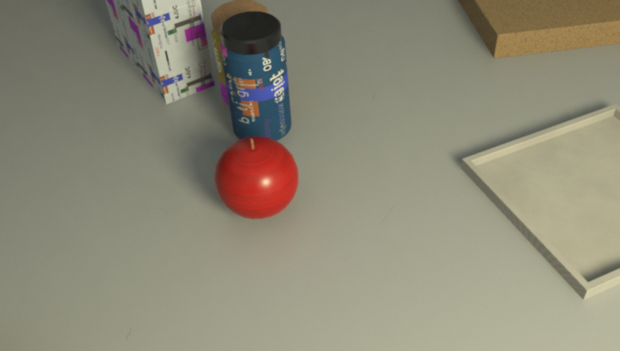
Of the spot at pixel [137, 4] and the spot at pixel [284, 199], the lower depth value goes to the spot at pixel [284, 199].
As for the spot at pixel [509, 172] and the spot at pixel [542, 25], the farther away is the spot at pixel [542, 25].
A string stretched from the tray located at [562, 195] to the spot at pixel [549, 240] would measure 0.060 metres.
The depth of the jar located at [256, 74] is 0.624 metres.
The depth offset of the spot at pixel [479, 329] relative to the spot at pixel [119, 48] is -0.321 metres.
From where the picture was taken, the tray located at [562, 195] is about 0.615 metres away.
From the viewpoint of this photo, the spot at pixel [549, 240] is 0.576 metres away.
